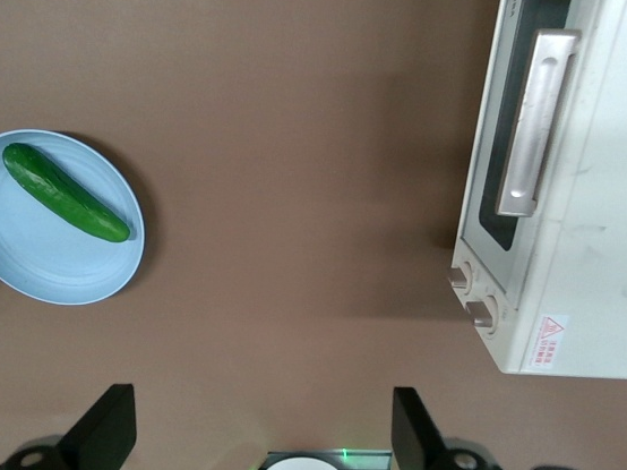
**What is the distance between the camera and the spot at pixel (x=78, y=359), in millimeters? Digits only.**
618

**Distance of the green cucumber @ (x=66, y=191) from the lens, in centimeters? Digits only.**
48.6

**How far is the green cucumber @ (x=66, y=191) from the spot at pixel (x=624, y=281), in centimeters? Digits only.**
55.0

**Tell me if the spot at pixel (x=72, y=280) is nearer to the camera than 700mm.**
yes

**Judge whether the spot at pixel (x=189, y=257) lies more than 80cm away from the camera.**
no

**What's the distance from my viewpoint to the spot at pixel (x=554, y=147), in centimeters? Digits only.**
31.8

